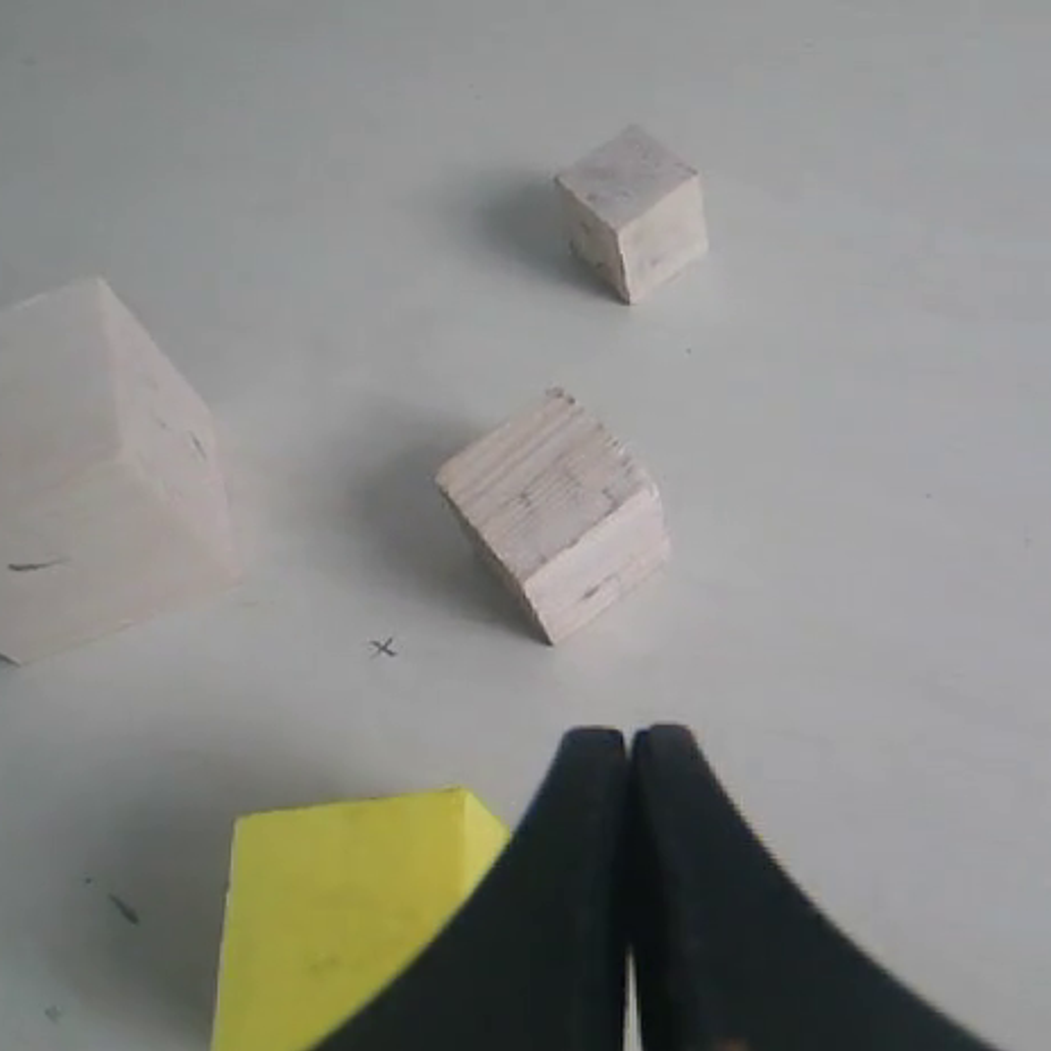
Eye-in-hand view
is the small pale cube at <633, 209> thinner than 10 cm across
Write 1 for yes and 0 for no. 1
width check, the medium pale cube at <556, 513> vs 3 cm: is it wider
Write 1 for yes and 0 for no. 1
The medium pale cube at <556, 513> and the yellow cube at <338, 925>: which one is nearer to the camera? The yellow cube is nearer.
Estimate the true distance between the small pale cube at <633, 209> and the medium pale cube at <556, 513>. It's about 12.9 cm.
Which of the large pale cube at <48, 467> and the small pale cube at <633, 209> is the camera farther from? The small pale cube sits farther back.
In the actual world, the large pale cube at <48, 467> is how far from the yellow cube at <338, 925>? I'd say 15.9 cm.
